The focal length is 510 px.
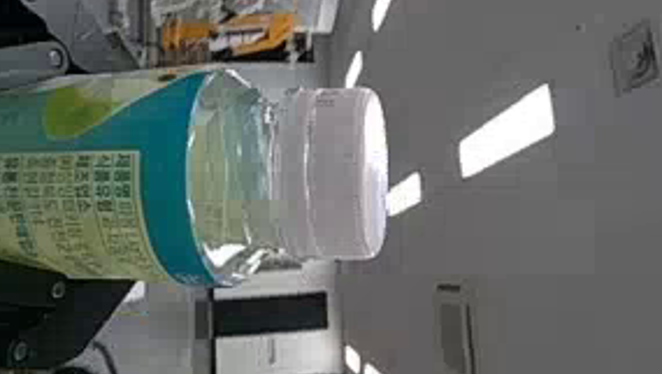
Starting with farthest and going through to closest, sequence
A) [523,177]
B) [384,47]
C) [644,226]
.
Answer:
1. [384,47]
2. [523,177]
3. [644,226]

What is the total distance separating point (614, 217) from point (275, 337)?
6.964 meters

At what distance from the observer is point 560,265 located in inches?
101.86

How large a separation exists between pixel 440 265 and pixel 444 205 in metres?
0.556

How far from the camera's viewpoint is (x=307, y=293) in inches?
335.14

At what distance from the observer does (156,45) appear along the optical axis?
5.423 meters

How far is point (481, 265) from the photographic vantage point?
3.530 m

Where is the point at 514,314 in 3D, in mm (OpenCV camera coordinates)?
(1140, 795, 3096)

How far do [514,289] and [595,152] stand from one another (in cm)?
113.8

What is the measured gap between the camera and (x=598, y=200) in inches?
89.47

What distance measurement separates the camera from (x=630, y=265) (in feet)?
6.784

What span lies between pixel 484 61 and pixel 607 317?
189.0 centimetres

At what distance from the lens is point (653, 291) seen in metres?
1.944

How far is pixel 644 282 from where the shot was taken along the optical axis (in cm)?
199.0

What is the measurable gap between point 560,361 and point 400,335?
10.307ft

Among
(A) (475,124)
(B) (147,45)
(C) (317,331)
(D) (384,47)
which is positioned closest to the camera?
(A) (475,124)

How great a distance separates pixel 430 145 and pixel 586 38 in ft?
7.373

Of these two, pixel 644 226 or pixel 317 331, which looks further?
pixel 317 331

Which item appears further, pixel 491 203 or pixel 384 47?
pixel 384 47

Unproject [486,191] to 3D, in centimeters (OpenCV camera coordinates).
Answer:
(107.3, 3.2, 343.9)

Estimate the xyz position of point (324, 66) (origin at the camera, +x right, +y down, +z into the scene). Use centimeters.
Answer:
(-11.9, -214.0, 891.1)

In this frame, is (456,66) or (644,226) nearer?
(644,226)

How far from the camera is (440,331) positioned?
4.397 m
